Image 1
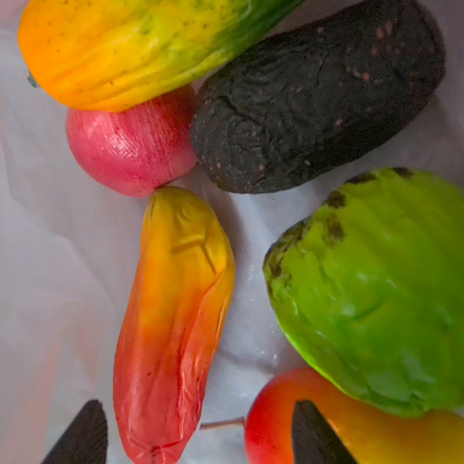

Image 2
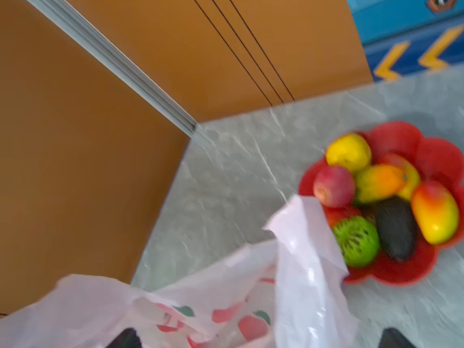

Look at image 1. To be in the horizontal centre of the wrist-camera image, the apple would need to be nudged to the right.
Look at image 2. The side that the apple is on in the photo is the right.
